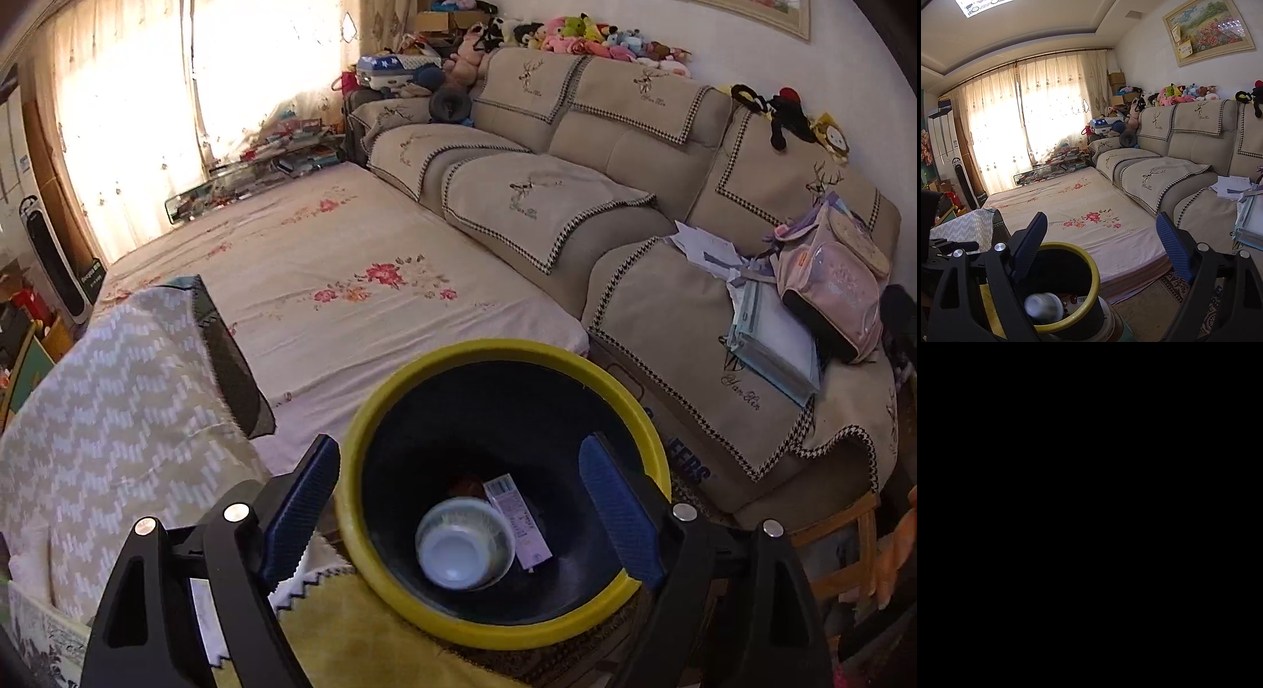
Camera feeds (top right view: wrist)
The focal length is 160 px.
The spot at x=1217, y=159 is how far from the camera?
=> about 0.93 metres
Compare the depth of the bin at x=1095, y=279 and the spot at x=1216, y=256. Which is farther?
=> the bin at x=1095, y=279
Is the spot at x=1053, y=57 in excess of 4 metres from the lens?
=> no
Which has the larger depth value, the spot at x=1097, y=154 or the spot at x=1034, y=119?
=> the spot at x=1034, y=119
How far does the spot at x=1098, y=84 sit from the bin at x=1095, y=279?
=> about 2.99 metres
